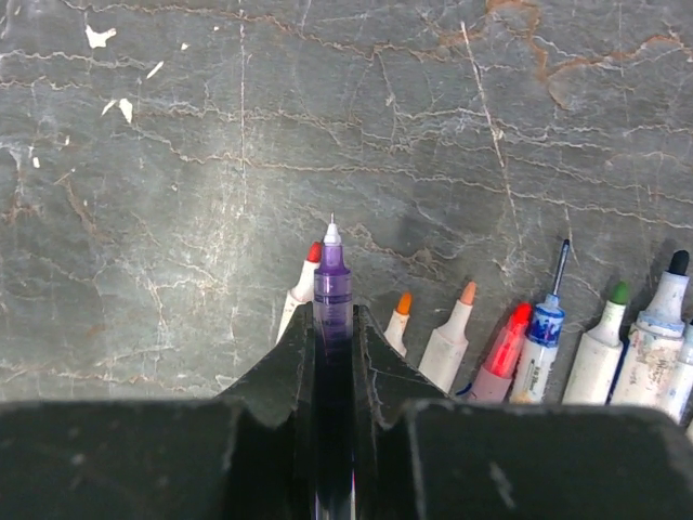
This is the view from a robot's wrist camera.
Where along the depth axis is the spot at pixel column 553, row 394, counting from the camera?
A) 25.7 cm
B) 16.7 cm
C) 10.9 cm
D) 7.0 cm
B) 16.7 cm
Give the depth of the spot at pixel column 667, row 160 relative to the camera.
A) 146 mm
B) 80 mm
A) 146 mm
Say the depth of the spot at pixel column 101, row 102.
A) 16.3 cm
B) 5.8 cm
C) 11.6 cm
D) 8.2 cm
A) 16.3 cm
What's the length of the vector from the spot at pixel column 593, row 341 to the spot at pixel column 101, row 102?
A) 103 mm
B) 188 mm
B) 188 mm
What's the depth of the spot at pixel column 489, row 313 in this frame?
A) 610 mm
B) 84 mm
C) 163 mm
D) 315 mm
C) 163 mm
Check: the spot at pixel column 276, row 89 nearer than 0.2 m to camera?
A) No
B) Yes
B) Yes
